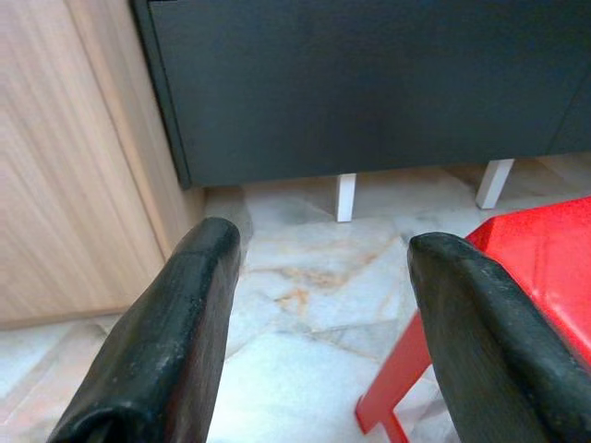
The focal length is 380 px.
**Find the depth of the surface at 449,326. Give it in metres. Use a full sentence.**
The range from the camera to the surface at 449,326 is 0.080 m.

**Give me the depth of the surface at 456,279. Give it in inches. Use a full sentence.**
The surface at 456,279 is at a depth of 3.0 in.

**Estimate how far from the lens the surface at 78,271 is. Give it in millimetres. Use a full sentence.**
Along the camera's viewing axis, the surface at 78,271 is 592 mm out.

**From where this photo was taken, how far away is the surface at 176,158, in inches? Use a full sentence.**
The surface at 176,158 sits 26.3 in from the camera.

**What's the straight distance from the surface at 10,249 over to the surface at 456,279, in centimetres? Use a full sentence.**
The segment joining the surface at 10,249 and the surface at 456,279 has a length of 65.0 cm.

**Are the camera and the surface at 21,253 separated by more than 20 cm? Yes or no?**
yes

